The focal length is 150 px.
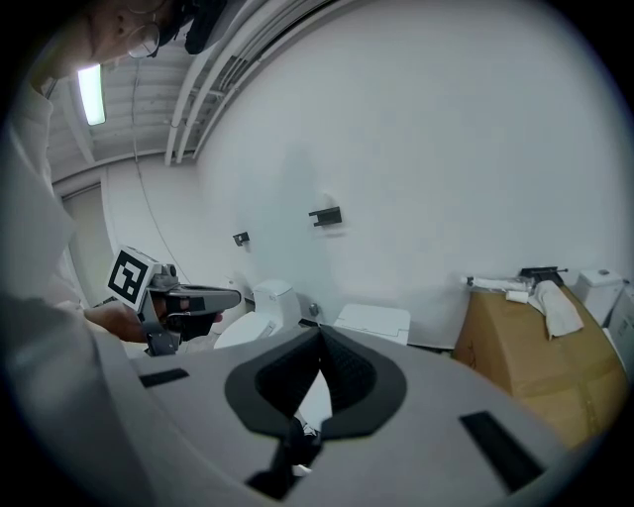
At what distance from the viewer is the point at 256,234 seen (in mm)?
1426

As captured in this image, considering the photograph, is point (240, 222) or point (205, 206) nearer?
point (240, 222)

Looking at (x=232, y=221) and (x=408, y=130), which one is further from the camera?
(x=232, y=221)

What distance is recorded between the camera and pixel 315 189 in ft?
2.978

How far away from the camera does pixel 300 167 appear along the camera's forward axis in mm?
902

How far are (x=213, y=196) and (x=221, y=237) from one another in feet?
1.936

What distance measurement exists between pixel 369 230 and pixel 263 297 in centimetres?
97.3

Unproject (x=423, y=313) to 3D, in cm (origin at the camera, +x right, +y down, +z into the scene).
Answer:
(64.7, 36.5, 79.2)

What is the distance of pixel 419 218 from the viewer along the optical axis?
2.135 feet

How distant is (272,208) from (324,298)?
85.9 centimetres

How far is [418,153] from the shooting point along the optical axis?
541mm

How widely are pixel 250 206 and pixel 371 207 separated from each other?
44.61 inches

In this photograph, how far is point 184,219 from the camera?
1.876 metres

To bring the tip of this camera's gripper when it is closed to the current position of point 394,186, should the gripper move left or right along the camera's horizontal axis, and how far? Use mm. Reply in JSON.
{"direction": "right", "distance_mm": 379}

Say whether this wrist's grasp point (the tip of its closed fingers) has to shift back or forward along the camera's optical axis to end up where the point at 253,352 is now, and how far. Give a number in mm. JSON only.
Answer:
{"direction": "back", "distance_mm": 39}

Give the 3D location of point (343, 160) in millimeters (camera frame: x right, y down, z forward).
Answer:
(130, -523, 747)

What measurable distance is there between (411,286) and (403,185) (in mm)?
558

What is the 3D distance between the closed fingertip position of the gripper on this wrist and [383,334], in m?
0.722

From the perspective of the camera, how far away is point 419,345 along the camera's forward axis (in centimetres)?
87.1

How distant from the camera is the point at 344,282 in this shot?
104.1 cm

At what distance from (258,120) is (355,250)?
1.299 meters

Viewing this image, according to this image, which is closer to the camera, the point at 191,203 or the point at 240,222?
the point at 240,222

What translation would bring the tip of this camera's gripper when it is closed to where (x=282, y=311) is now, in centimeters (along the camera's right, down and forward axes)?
(-26.8, 36.7, 95.2)

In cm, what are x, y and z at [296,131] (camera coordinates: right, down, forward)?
(-15.1, -81.2, 81.2)

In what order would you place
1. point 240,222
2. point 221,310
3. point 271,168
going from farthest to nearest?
point 240,222
point 271,168
point 221,310

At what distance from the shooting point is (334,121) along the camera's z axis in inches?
26.54

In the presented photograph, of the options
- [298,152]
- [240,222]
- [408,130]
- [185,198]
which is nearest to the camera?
[408,130]
